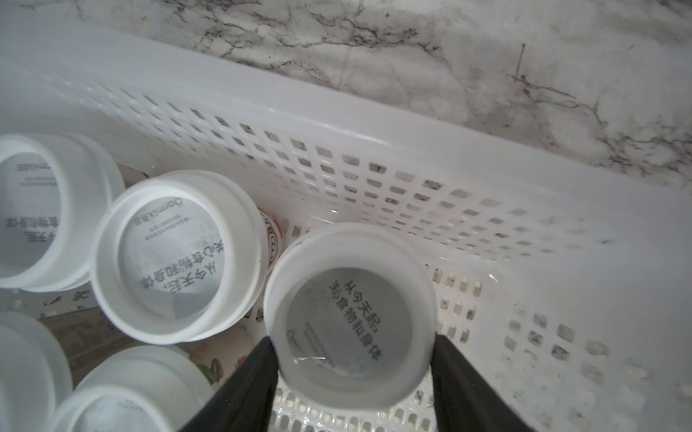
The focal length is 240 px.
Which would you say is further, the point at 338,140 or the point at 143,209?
the point at 143,209

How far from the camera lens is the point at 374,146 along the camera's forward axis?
0.08m

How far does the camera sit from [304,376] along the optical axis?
90mm

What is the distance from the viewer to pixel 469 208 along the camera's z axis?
0.324 feet

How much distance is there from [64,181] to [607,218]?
0.662 feet

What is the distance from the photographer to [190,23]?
19.1cm

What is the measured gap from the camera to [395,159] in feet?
0.27

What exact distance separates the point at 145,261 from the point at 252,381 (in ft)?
0.23

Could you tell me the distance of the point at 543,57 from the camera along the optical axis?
0.17 m

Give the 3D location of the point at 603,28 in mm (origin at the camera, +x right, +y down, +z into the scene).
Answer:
(178, -121, 169)

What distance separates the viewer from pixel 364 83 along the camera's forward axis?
0.18 meters

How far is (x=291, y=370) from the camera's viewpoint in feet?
0.29

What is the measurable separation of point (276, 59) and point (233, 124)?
0.12 meters

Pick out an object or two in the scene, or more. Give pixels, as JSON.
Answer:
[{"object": "yogurt cup", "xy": [351, 295]}]

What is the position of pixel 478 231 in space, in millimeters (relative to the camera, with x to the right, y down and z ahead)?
(64, 8, 119)

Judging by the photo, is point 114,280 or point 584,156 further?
point 584,156

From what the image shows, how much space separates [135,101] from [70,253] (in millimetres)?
68
